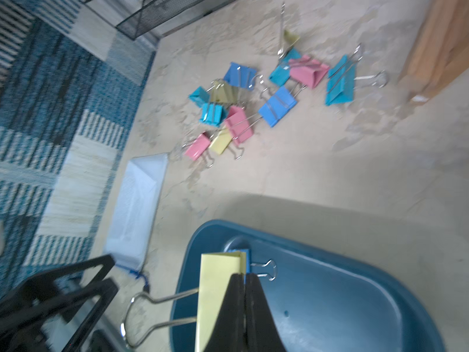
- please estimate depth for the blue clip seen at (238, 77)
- The blue clip seen at (238, 77) sits about 33.3 centimeters away.
